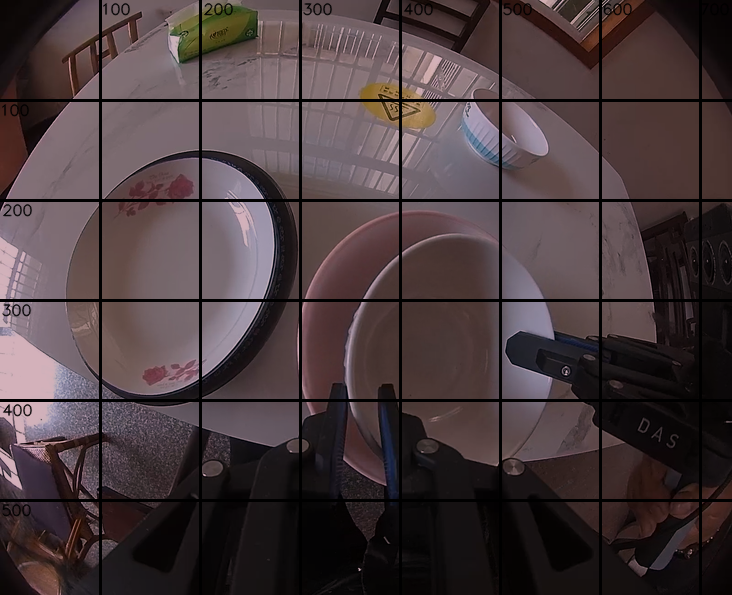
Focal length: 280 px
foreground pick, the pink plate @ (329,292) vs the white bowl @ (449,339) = pink plate
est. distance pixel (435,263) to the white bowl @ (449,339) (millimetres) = 50
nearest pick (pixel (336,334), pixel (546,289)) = pixel (336,334)
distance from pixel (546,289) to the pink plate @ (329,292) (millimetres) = 263
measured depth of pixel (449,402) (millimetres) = 160
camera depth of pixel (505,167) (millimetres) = 264
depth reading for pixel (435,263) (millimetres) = 139
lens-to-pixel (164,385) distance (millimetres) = 134
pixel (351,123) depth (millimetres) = 245
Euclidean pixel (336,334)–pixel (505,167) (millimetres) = 290
